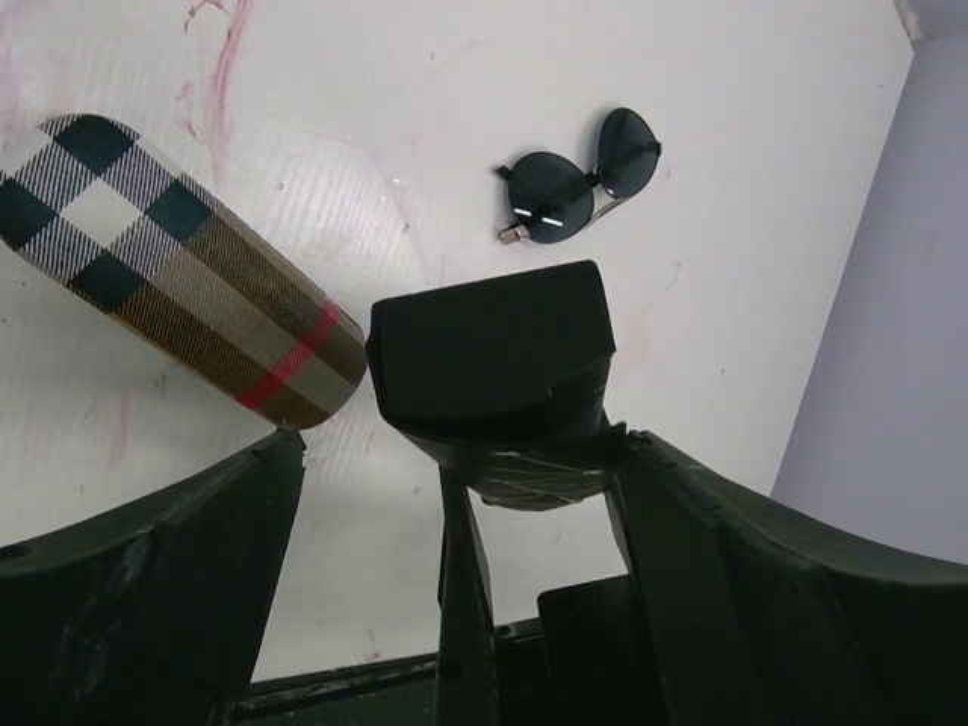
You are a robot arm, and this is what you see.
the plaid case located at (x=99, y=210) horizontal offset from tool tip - Left: 12.9 cm.
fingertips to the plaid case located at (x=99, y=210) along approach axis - 9.2 cm.
